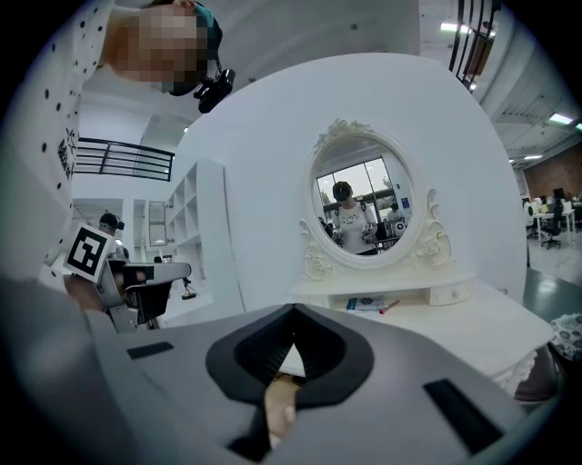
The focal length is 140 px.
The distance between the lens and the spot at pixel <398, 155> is 17.7 inches.
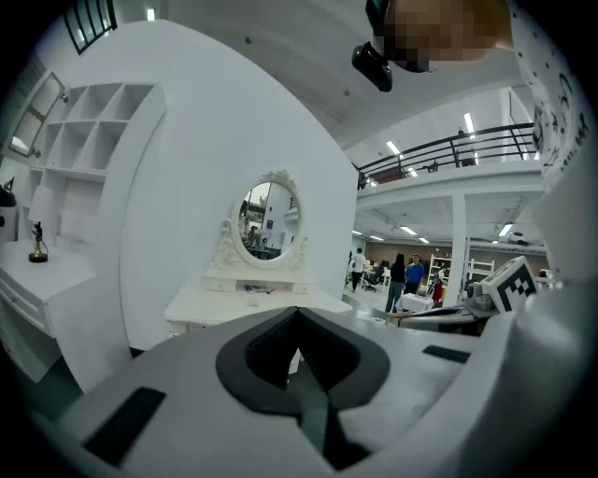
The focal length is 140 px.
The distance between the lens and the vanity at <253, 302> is 26.4 inches.
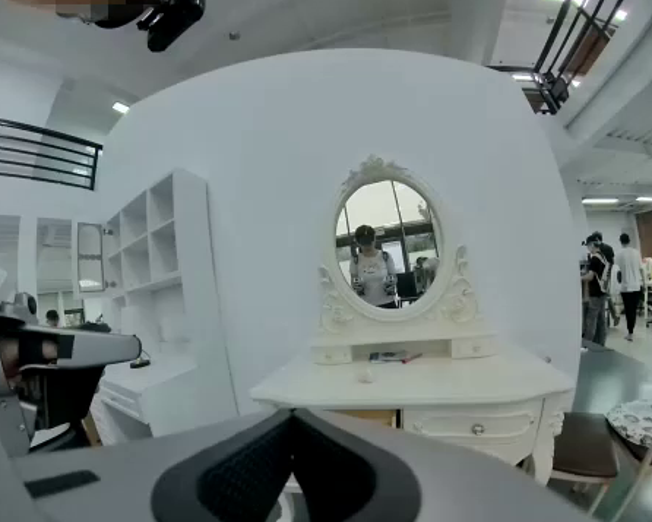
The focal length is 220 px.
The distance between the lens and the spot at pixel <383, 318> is 36.0 inches.
